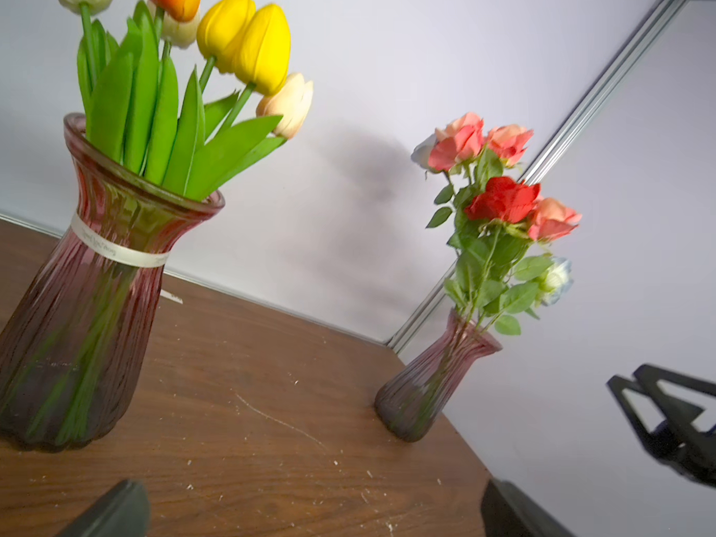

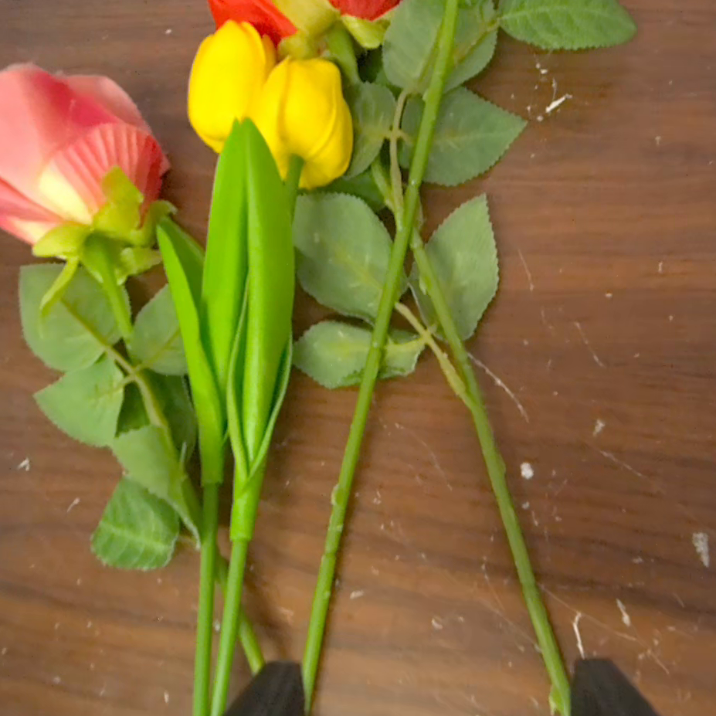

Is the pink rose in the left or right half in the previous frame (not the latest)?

right

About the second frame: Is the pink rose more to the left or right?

left

